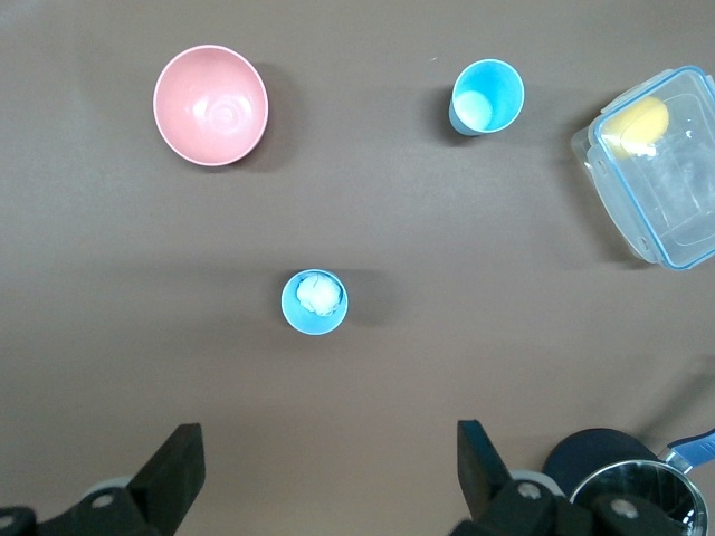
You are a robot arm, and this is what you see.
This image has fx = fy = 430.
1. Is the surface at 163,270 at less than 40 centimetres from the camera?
No.
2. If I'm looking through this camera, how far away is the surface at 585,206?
Approximately 55.4 centimetres.
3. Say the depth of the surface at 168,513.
The depth is 12.2 centimetres.
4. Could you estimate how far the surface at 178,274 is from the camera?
58.0 centimetres from the camera.
